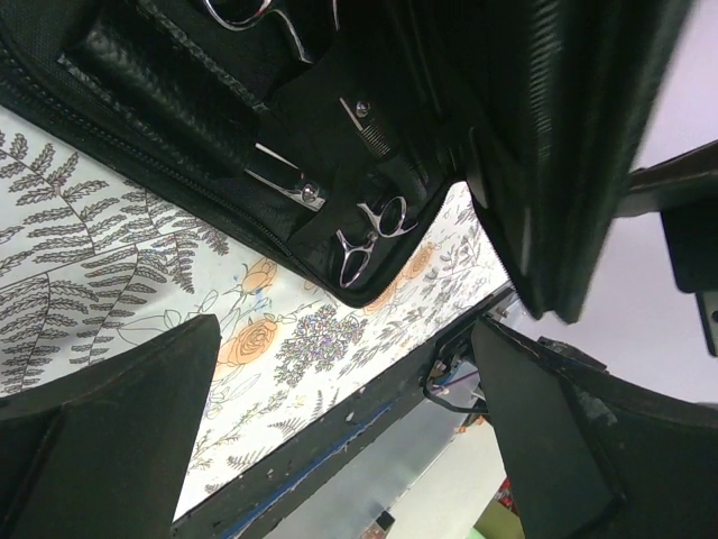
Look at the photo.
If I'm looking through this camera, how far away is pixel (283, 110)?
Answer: Approx. 14 centimeters.
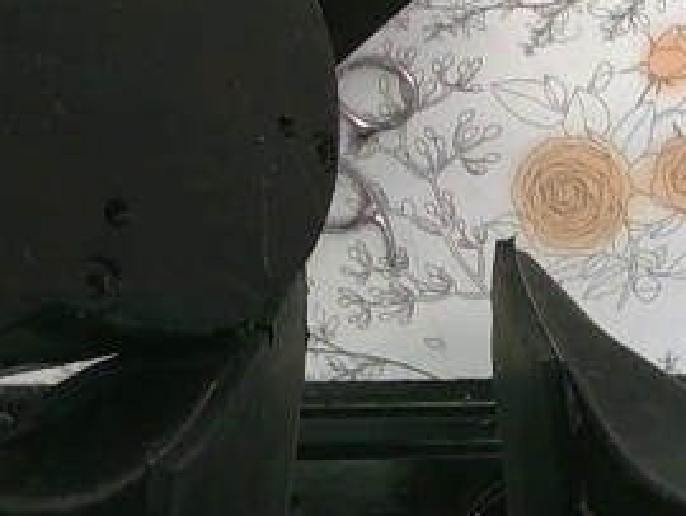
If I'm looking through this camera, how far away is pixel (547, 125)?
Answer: Approx. 32 centimeters.
